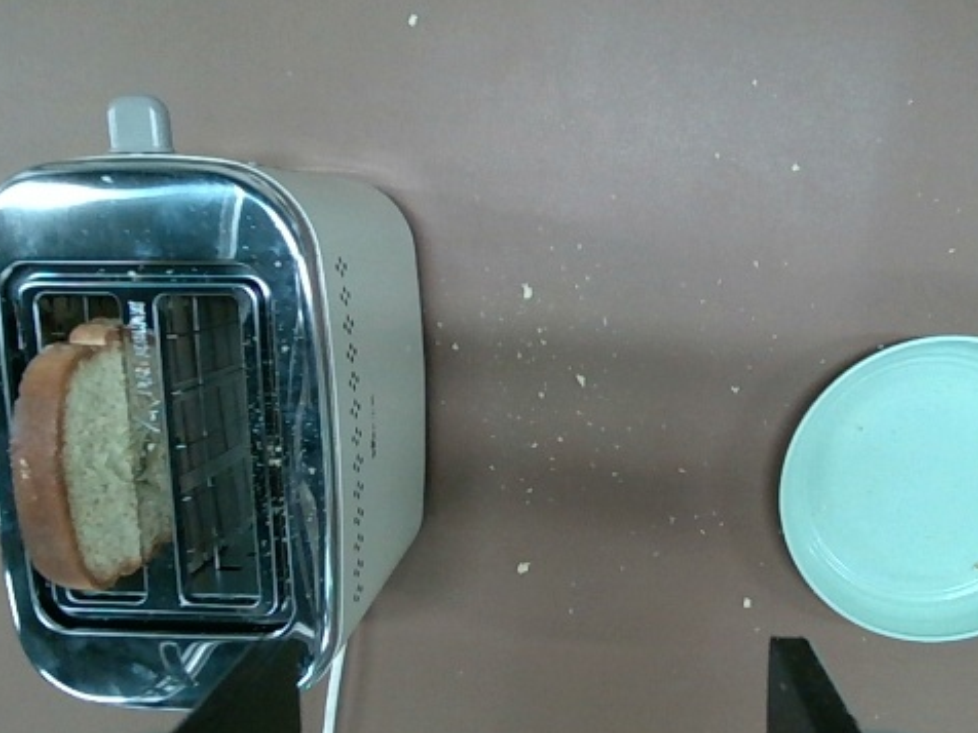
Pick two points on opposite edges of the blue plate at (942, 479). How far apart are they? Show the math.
Real span ≈ 19.8 cm
Opposite edges: (943, 337), (943, 639)
Span in pixels = 639 − 337 = 302 px
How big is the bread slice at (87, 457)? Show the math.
Real span ≈ 10.5 cm
Opposite edges: (74, 329), (102, 588)
Span in pixels = √((102 − 74)² + (588 − 329)²) = 261 px
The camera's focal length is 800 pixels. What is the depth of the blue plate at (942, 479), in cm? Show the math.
Depth = focal length × real span ÷ span in pixels = 800 × 19.8 ÷ 302 = 52.5 cm
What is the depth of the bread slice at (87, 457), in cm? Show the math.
Depth = focal length × real span ÷ span in pixels = 800 × 10.5 ÷ 261 = 32.2 cm
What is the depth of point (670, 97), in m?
0.480
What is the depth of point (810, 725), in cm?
11.8
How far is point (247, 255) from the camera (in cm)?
32.2
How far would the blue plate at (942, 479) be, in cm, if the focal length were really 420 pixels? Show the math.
Depth = focal length × real span ÷ span in pixels = 420 × 19.8 ÷ 302 = 27.5 cm
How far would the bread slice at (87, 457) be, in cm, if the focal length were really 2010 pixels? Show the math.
Depth = focal length × real span ÷ span in pixels = 2010 × 10.5 ÷ 261 = 80.9 cm
